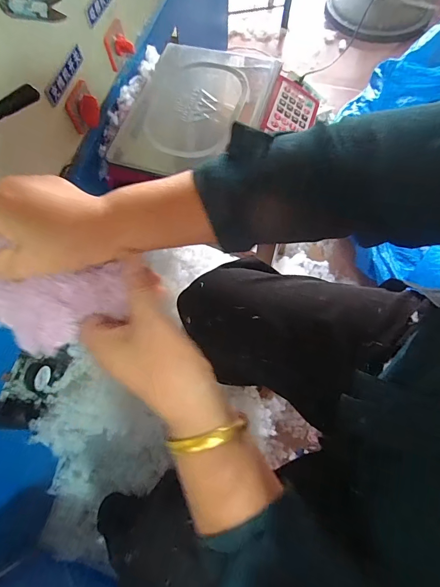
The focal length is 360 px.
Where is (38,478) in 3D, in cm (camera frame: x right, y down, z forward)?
(-36.4, 36.8, 72.6)

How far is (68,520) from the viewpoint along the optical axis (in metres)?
0.839

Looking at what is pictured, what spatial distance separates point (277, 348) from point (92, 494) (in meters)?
0.578

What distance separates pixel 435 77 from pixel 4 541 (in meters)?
1.692

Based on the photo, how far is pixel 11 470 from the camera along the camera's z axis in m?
0.676

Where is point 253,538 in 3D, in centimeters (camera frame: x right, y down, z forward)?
(2.1, 15.5, 23.9)

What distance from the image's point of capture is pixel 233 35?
1447mm

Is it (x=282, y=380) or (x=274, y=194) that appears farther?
(x=282, y=380)

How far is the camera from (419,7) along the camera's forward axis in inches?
56.32

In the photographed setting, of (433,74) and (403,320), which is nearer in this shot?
(403,320)

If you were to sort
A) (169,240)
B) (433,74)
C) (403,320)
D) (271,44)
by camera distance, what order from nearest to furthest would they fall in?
(169,240), (403,320), (433,74), (271,44)

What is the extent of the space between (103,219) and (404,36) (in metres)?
1.708

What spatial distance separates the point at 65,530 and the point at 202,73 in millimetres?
989

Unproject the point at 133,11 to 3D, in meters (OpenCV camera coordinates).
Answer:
(-0.166, -0.542, 0.654)

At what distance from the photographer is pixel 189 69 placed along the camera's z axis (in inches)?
25.15

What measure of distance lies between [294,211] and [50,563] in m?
0.843

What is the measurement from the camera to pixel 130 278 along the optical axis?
0.874ft

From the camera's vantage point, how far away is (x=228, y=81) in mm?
620

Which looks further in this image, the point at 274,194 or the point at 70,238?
the point at 274,194

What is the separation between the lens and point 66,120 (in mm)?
519

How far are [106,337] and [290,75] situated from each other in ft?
4.353

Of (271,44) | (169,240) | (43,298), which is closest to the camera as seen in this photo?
(43,298)

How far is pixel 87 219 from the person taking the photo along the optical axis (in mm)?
261
